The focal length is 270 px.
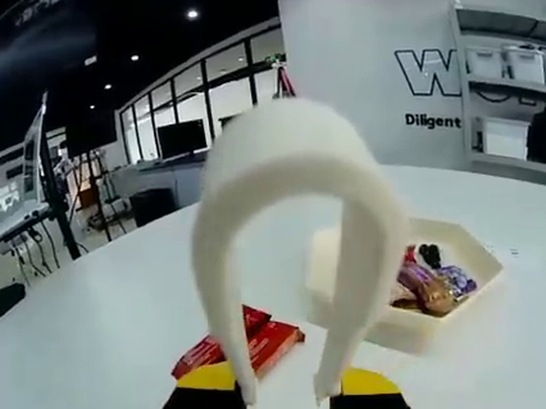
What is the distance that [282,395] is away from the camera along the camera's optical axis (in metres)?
0.15

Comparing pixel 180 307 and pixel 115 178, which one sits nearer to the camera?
pixel 180 307

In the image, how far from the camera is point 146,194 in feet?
7.73

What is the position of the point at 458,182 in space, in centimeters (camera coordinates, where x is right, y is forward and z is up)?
(49.0, 59.8, 7.5)

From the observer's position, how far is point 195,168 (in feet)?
6.93

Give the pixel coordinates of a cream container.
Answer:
(353,305)

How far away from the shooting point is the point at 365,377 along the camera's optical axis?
0.08 metres

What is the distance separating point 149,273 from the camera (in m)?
0.35

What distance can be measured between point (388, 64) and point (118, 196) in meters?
4.32

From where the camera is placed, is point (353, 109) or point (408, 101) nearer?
point (408, 101)

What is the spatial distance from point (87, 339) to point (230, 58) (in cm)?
410.8

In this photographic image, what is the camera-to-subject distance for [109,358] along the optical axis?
0.20 meters

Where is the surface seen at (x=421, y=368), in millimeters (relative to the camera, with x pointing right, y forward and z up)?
(111, 151, -119)

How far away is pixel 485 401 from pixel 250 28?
158.68 inches

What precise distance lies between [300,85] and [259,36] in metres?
1.38

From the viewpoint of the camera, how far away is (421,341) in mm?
177

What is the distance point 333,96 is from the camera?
7.876ft
